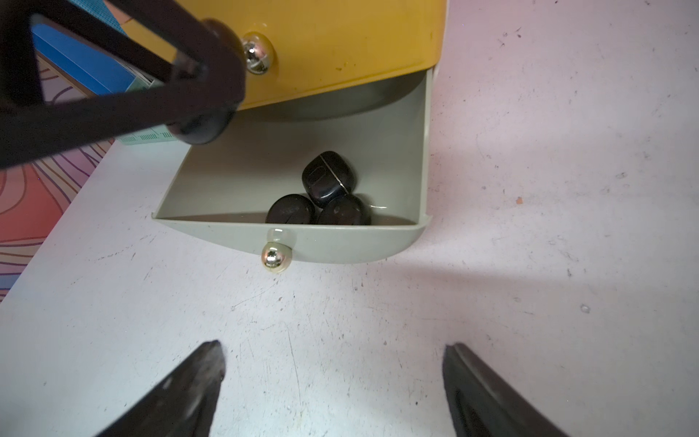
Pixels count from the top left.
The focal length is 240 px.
in-plane offset from the gripper's centerline to the yellow drawer at (340,45) (centimetres):
right: 0.0, up: 11.0
the grey-green drawer at (340,241) depth along approach from the gripper tips (centimetres):
7.0
the grey-green drawer at (340,241) alignment move from the tool axis (centimetres):
right: 0.1, up: 0.6
